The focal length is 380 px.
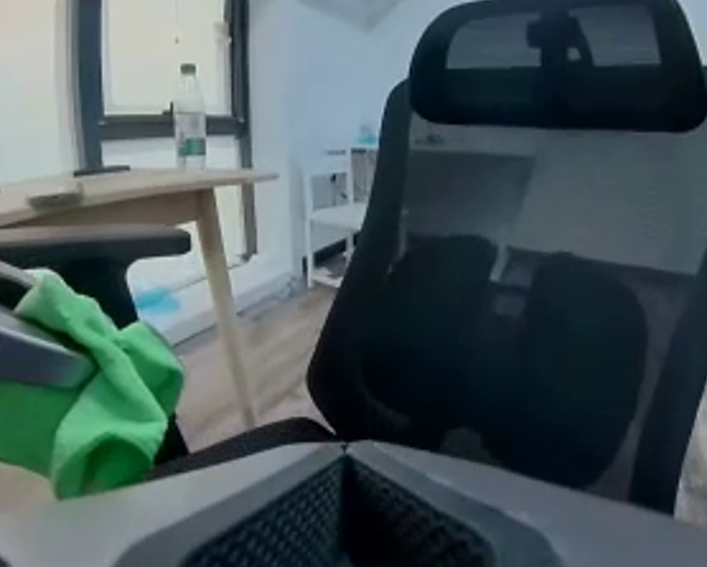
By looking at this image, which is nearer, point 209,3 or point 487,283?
point 487,283

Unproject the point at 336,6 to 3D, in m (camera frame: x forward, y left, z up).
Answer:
(2.106, 0.105, 1.762)

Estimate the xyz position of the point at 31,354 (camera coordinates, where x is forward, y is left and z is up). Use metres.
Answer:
(0.164, 0.164, -0.039)

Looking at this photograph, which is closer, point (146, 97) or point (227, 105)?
point (146, 97)

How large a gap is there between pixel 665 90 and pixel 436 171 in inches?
11.28

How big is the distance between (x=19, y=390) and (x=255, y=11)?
234.1 cm

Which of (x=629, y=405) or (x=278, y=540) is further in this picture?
(x=629, y=405)

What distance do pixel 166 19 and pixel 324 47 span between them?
0.954 m

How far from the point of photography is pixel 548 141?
407 millimetres

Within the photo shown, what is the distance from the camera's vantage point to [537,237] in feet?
1.326

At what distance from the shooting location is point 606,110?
35.5 cm

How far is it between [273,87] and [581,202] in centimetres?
199.8

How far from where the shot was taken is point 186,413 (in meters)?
1.195

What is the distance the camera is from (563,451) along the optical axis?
359 millimetres

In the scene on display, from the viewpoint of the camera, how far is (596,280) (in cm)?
35.9

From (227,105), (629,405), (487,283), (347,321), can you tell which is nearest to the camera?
(629,405)

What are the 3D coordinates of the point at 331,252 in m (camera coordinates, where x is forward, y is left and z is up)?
(2.498, 0.141, 0.199)

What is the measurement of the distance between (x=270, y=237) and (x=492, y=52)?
198.3 centimetres

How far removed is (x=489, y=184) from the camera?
44.6 centimetres

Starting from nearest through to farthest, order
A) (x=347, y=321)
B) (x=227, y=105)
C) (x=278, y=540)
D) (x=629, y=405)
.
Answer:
(x=278, y=540) → (x=629, y=405) → (x=347, y=321) → (x=227, y=105)

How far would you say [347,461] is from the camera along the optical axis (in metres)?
0.100

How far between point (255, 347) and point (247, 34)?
1.734 metres

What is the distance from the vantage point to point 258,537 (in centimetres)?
7.0
